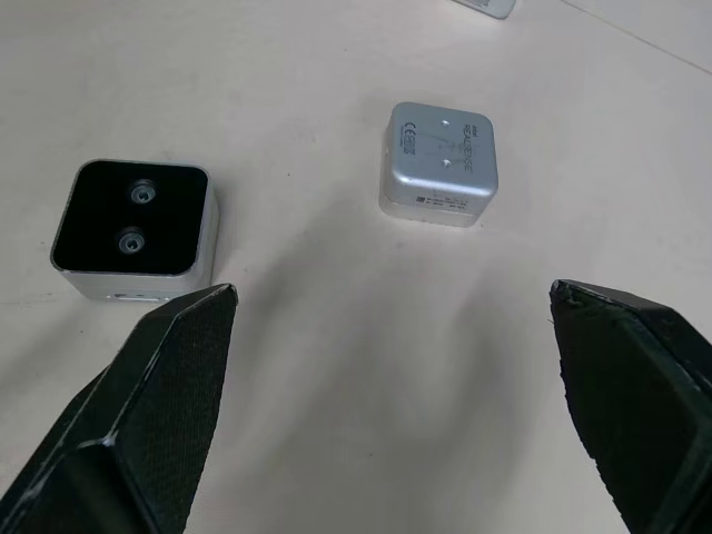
[INFO] distance camera to point (372, 97): 20.6 centimetres
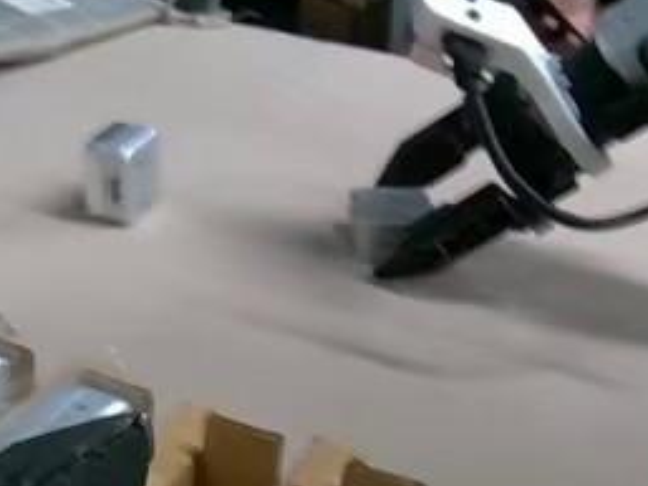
[INFO] distance camera to point (621, 446): 36.4 centimetres
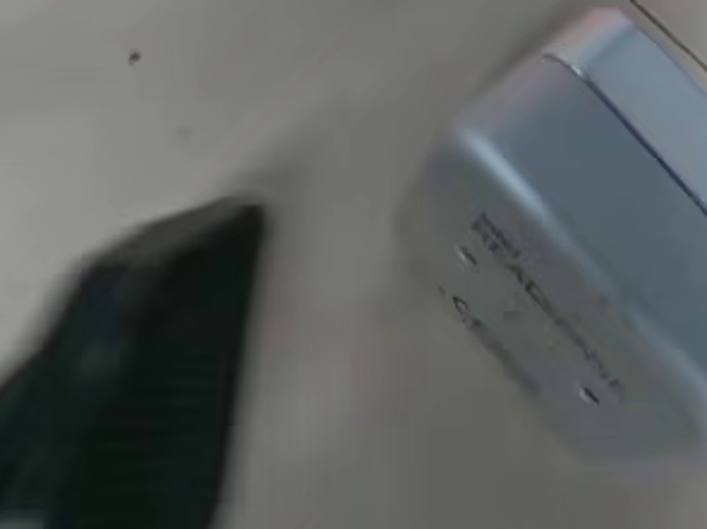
[INFO] distance camera to point (123, 130): 12.1 centimetres
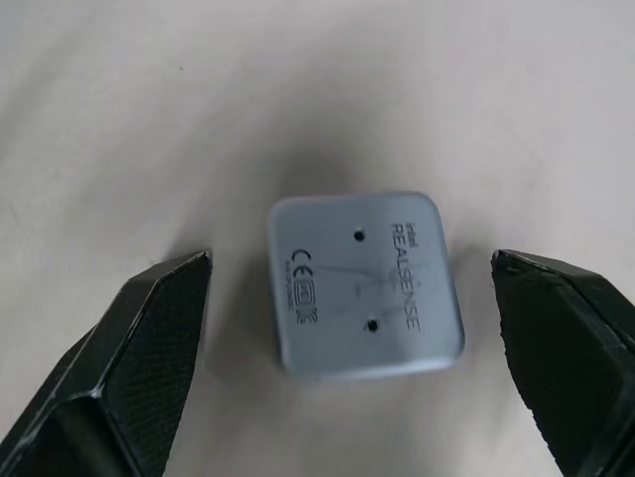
[INFO] distance camera to point (159, 158): 11.2 centimetres
